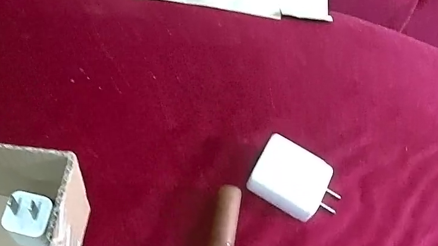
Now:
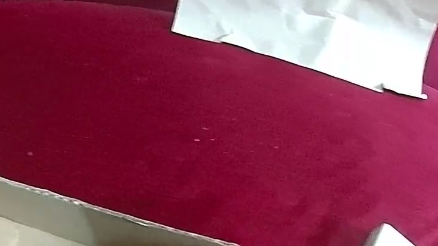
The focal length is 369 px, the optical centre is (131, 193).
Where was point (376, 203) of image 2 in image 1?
[271, 119]
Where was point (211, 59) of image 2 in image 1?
[95, 9]
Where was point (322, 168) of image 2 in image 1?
[206, 91]
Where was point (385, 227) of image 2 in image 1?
[275, 137]
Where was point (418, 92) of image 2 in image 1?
[323, 15]
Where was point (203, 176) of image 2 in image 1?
[78, 111]
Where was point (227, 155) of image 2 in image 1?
[103, 90]
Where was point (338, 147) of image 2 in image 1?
[226, 70]
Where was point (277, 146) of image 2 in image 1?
[157, 76]
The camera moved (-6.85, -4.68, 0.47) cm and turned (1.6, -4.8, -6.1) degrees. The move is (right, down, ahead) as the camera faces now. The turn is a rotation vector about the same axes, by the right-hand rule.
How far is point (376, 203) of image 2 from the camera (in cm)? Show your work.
Match in image 1: (271, 119)
Lens distortion: too large to triangulate
Estimated depth ≈ 26.6 cm
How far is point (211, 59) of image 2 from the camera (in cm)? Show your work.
Match in image 1: (95, 9)
Lens distortion: too large to triangulate
Estimated depth ≈ 34.9 cm
